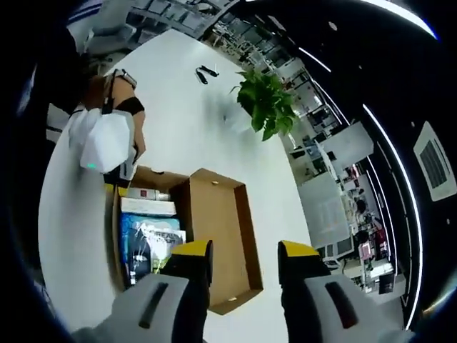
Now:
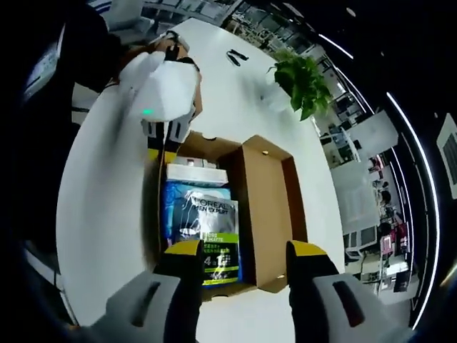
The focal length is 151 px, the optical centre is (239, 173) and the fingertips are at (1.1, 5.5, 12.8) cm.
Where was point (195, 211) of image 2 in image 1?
[145, 240]
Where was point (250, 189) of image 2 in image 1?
[194, 221]
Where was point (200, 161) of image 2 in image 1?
[152, 192]
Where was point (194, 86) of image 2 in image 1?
[130, 134]
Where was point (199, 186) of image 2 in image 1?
[151, 217]
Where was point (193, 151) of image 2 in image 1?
[145, 182]
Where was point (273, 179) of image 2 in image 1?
[223, 207]
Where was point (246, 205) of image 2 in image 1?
[192, 235]
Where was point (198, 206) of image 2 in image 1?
[148, 236]
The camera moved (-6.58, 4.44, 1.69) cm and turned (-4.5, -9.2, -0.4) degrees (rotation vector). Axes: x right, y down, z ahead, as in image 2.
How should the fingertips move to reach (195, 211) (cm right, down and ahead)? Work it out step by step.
Same point in image 1: (145, 240)
Lens distortion: too large to triangulate
Estimated depth ≈ 24.6 cm
Right of the camera ≈ -7.6 cm
Down from the camera ≈ 6.4 cm
From the fingertips = (right, down, depth) - fingertips = (-7.6, 6.4, 24.6) - (1.1, 5.5, 12.8) = (-8.7, 0.9, 11.8) cm
Is that point where the fingertips would close? no
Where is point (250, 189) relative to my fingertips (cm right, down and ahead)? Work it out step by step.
Same point in image 1: (194, 221)
Lens distortion: too large to triangulate
Estimated depth ≈ 29.9 cm
Right of the camera ≈ 2.2 cm
Down from the camera ≈ 3.0 cm
From the fingertips = (right, down, depth) - fingertips = (2.2, 3.0, 29.9) - (1.1, 5.5, 12.8) = (1.1, -2.5, 17.1) cm
Is that point where the fingertips would close? no
